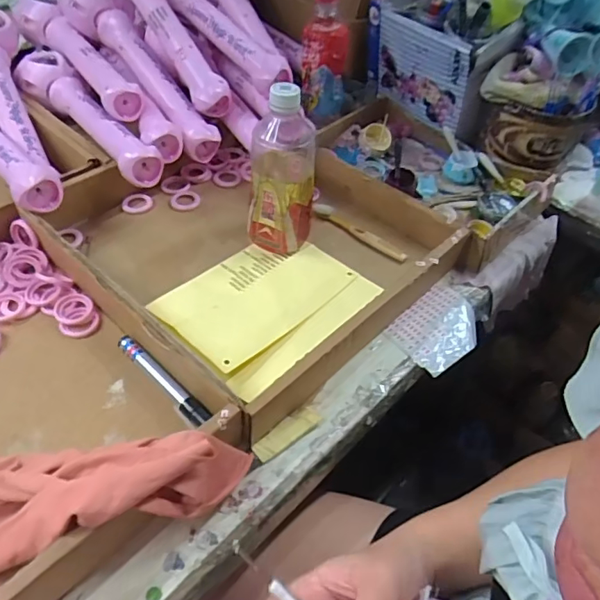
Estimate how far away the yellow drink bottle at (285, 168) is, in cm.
57.4
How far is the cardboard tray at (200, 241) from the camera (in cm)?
60.8
